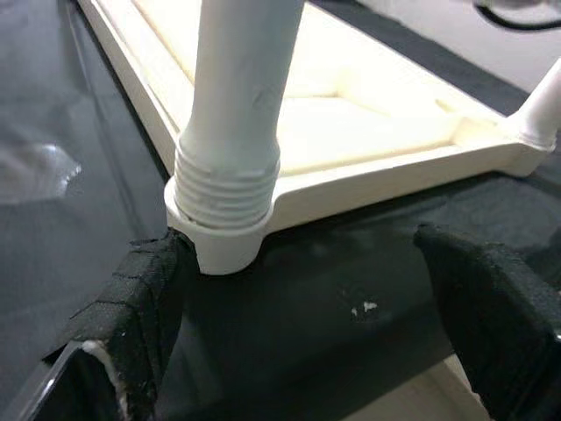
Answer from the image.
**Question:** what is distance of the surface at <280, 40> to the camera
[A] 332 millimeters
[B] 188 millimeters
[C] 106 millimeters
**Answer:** C

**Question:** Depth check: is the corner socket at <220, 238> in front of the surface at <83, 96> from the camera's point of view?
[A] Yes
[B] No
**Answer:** A

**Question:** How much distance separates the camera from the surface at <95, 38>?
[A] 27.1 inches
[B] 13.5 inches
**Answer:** B

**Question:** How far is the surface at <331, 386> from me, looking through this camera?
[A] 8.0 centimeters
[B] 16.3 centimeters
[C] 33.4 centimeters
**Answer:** B

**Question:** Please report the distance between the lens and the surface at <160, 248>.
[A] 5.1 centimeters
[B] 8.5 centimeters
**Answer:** B

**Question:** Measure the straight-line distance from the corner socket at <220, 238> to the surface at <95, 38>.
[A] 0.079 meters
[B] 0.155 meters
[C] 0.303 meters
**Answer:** C

